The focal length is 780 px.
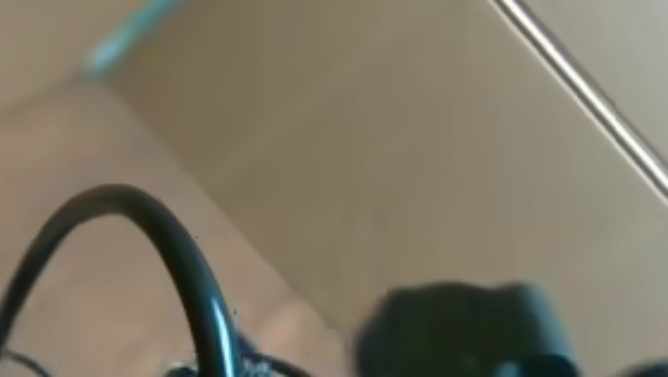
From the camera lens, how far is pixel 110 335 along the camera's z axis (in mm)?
692

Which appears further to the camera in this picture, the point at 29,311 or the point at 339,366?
the point at 339,366

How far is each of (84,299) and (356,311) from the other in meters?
0.44

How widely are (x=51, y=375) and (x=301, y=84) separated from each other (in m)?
0.49

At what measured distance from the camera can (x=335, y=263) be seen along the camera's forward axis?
1.03 m

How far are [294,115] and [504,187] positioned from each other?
26.9cm

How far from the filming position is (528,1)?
898 millimetres

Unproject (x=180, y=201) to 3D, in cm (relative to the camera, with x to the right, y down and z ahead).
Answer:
(-19.2, 1.6, 94.8)

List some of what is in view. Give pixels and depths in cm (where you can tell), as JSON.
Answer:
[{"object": "black cable", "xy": [110, 199]}, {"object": "cardboard wall", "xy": [547, 8], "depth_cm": 89.9}]

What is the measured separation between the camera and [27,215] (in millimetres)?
700

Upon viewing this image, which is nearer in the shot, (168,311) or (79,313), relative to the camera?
(79,313)

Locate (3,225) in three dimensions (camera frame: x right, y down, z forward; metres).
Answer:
(-0.295, 0.034, 0.666)

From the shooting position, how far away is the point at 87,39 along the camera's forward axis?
30.78 inches

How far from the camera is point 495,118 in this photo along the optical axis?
94.6 centimetres

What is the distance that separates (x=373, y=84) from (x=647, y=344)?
462 mm

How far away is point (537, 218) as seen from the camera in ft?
3.21

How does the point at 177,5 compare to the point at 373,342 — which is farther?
the point at 177,5

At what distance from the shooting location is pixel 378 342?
28.0 cm
